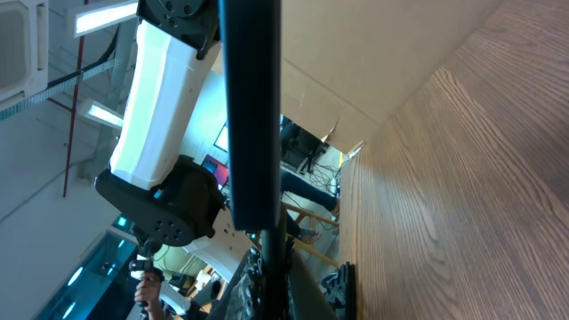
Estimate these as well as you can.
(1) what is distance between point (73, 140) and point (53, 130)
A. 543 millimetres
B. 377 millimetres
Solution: B
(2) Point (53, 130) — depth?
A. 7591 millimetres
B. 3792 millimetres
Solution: B
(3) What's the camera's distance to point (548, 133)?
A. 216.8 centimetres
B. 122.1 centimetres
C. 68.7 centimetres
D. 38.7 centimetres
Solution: D
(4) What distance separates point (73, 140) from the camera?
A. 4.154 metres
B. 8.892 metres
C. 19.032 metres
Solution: A
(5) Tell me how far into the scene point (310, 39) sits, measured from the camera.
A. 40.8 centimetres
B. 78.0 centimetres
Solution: B
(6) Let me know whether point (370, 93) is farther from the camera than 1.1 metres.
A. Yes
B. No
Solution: B
